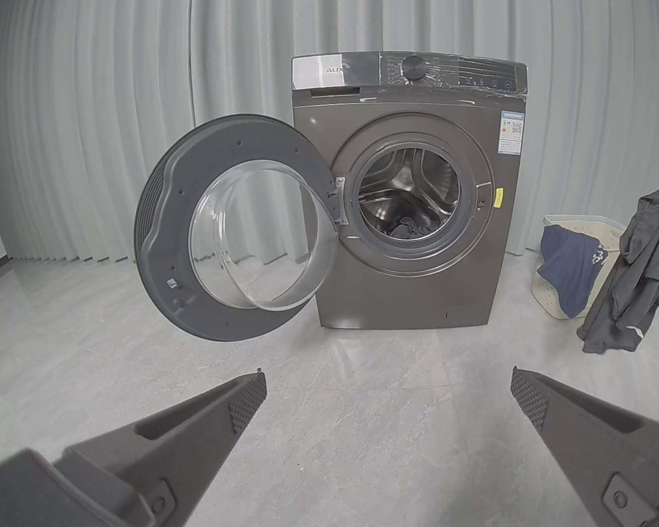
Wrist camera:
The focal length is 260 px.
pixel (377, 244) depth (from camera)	29 inches
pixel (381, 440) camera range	22 inches
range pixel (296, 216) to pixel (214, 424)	49 inches
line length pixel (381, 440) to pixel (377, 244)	20 inches
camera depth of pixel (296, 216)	50 inches
